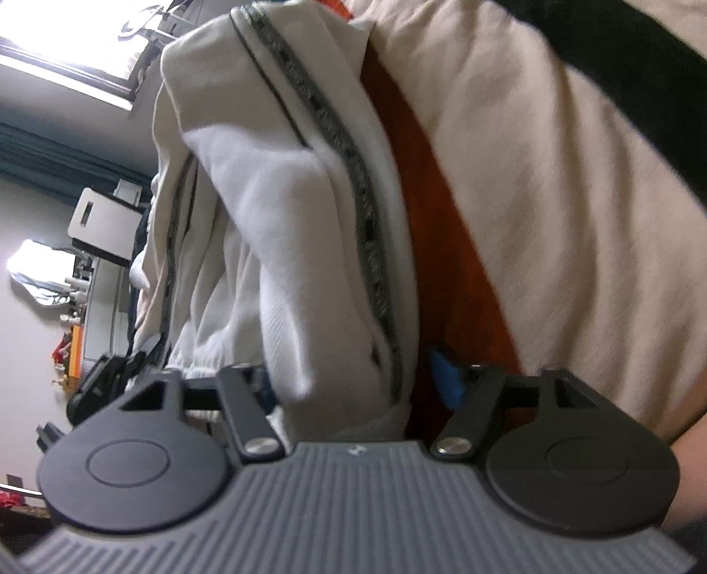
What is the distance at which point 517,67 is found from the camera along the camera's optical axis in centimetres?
15.6

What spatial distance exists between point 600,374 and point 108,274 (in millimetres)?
1686

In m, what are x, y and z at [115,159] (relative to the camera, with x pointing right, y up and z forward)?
(-1.483, 0.703, 1.495)

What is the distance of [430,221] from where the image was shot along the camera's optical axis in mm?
175

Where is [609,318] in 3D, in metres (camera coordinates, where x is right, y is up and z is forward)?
(0.101, -0.018, 0.104)

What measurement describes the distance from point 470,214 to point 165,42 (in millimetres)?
1547

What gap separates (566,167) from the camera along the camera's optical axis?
12.6cm

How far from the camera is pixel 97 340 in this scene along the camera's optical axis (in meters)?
1.023

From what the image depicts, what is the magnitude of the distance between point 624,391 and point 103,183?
2265mm

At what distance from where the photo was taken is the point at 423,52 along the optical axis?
0.211m

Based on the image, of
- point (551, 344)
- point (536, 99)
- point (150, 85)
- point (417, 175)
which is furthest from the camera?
point (150, 85)

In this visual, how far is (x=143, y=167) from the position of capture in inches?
63.59

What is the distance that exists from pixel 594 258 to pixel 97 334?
5.032ft

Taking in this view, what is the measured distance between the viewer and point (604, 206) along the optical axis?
0.113 m

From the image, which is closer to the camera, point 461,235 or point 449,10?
point 461,235

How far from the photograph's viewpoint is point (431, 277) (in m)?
0.169

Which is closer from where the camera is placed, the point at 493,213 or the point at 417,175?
the point at 493,213

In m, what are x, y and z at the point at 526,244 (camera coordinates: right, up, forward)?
(0.076, 0.014, 0.136)

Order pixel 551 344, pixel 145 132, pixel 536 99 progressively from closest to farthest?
1. pixel 551 344
2. pixel 536 99
3. pixel 145 132

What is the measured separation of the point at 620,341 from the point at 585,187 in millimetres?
70

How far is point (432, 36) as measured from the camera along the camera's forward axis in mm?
210

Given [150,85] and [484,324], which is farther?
[150,85]

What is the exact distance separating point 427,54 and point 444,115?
0.074m
